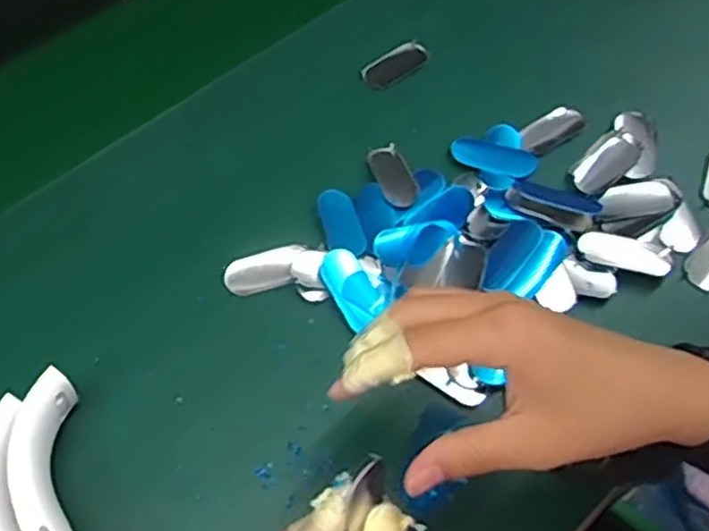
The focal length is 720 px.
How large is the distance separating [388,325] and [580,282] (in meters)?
0.203

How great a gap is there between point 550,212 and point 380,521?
26.9 centimetres

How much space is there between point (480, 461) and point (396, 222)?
8.24 inches

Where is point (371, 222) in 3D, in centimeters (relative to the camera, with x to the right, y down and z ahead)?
(1.1, -2.9, 48.1)

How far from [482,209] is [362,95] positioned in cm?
13.0

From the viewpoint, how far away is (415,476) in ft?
0.973

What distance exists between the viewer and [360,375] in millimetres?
303

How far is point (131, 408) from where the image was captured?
1.362 feet

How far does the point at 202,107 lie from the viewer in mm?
507

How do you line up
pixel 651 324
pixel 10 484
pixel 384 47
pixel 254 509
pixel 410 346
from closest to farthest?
pixel 410 346, pixel 10 484, pixel 254 509, pixel 651 324, pixel 384 47

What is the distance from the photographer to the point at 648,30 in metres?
0.587

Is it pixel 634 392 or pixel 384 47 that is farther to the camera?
pixel 384 47

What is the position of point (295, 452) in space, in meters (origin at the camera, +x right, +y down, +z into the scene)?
(-0.034, 0.108, 0.417)

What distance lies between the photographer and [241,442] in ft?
1.371

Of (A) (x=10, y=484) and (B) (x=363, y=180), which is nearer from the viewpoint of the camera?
(A) (x=10, y=484)

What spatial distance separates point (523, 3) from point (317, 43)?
0.169 meters

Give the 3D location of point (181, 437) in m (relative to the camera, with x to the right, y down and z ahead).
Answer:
(-0.100, 0.100, 0.414)

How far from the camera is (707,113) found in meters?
0.556

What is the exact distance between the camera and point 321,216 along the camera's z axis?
48.7 cm

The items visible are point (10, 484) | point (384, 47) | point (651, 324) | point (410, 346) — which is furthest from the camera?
point (384, 47)

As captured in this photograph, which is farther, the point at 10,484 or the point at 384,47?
the point at 384,47

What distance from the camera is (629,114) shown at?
0.540 metres

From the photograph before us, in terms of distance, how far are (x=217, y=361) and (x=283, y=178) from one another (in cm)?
13.8
